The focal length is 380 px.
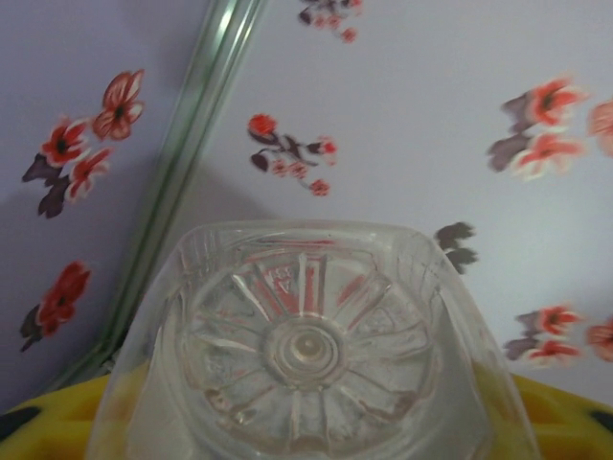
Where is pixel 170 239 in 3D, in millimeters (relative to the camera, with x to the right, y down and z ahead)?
(-184, 13, 510)

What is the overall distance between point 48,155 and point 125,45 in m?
0.10

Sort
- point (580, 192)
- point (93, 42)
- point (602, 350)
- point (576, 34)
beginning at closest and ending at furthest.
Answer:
point (93, 42) < point (576, 34) < point (580, 192) < point (602, 350)

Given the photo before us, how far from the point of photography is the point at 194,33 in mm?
350

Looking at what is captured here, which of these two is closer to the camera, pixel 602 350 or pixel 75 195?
pixel 75 195

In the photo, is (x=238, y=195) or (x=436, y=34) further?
(x=238, y=195)

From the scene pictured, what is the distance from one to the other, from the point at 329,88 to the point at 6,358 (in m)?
0.44

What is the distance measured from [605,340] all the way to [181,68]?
53.8 cm

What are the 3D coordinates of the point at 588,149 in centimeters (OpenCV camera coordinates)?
(26.4, -7.5, 34.8)

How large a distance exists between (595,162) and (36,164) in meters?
0.47

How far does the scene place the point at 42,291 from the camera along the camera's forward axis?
0.38 m

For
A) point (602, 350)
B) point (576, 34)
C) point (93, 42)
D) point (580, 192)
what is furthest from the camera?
point (602, 350)

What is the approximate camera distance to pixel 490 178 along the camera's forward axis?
14.94 inches

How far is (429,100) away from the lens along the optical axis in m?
0.36

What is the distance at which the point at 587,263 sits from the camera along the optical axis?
0.39 meters

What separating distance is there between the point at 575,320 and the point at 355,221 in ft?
0.88

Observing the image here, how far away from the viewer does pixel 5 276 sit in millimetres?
311

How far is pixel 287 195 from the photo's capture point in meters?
0.44

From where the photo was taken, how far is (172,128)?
411 millimetres

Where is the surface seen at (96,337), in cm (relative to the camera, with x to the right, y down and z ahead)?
(-32.3, 16.6, 57.3)

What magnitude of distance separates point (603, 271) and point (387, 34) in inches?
12.88

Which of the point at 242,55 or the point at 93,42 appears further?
the point at 242,55

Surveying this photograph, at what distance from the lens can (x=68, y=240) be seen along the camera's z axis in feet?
1.19
